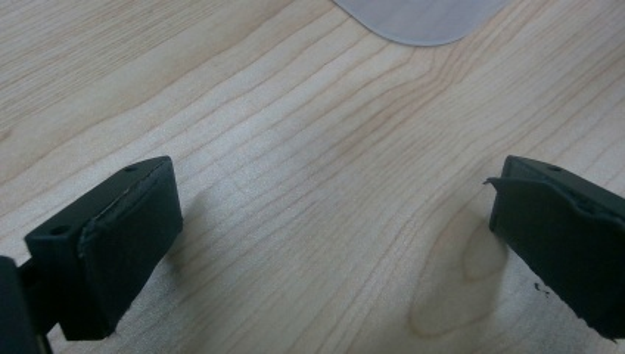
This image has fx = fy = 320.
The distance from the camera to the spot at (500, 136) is 11 centimeters.
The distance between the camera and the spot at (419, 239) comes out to 10 centimeters.
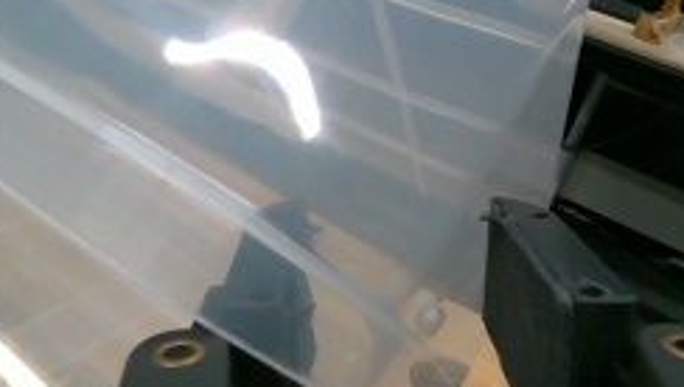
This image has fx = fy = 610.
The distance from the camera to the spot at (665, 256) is 185 centimeters.
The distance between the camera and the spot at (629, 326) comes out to 8 centimeters.
